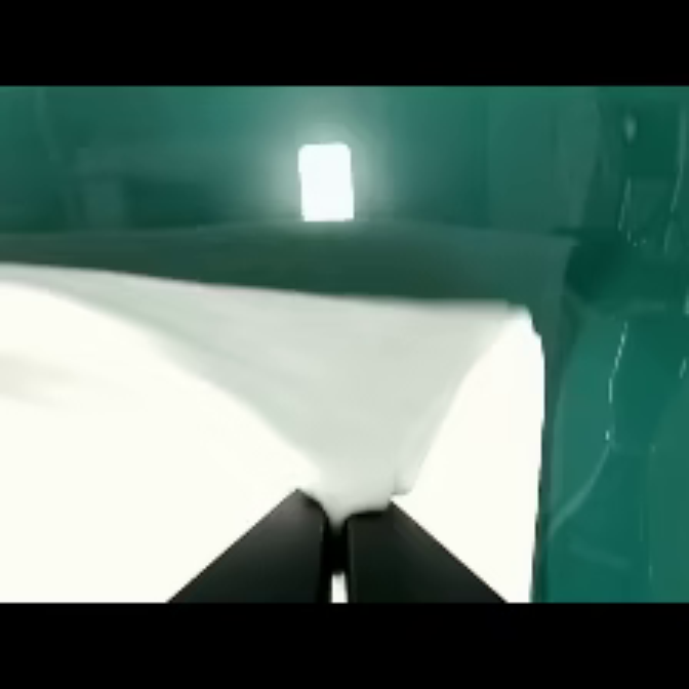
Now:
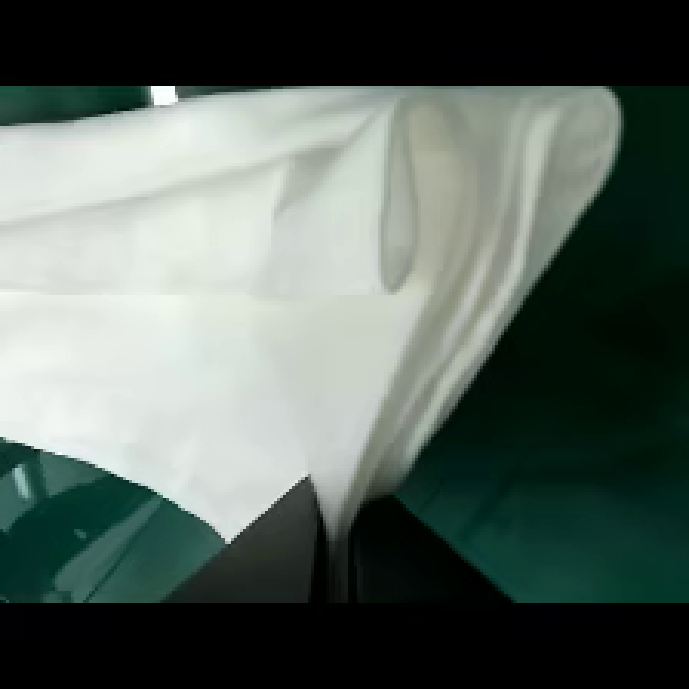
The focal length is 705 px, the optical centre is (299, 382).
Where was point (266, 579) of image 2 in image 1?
on the gripper
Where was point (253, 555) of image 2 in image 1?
on the gripper
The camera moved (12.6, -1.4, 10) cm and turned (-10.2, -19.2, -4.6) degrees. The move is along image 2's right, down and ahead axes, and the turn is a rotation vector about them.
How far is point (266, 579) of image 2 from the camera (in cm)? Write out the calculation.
Same point in image 1: it moves with the camera, so can't triangulate
Estimated depth ~ 11.0 cm
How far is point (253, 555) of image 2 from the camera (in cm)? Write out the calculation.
Same point in image 1: it moves with the camera, so can't triangulate
Estimated depth ~ 11.9 cm
